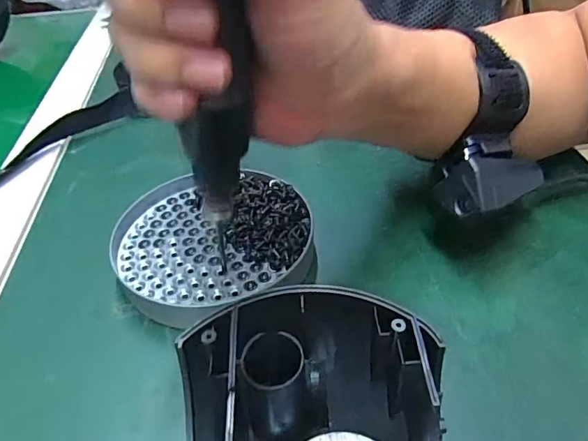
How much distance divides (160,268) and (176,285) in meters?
0.02

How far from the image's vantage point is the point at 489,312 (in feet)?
0.80

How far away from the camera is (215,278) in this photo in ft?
0.85

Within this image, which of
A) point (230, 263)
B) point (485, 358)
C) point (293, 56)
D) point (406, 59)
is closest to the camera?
point (293, 56)

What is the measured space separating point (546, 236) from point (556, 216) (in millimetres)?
21

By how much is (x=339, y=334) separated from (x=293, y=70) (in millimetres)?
104

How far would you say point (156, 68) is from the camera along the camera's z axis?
0.536ft

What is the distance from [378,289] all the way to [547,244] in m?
0.11

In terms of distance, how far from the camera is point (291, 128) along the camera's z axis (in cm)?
20.2

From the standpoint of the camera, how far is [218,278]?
10.24 inches

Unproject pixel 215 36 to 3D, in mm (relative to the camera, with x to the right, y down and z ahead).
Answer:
(-26, -60, 155)

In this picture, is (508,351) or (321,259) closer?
(508,351)

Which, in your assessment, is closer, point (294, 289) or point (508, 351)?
point (294, 289)

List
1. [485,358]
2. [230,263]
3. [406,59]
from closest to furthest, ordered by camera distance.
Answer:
[406,59]
[485,358]
[230,263]

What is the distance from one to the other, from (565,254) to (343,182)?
14.1cm

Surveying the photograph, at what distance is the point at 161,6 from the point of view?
0.483ft

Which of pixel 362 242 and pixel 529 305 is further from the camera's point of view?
pixel 362 242

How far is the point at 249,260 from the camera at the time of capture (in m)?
0.27

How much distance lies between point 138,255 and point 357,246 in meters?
0.13

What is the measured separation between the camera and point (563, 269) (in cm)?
26.2

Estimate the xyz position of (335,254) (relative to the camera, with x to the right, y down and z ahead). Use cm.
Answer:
(2.5, 2.0, 28.0)

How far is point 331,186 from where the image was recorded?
0.30 m

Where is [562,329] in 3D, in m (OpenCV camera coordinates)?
(0.138, 0.056, 0.233)
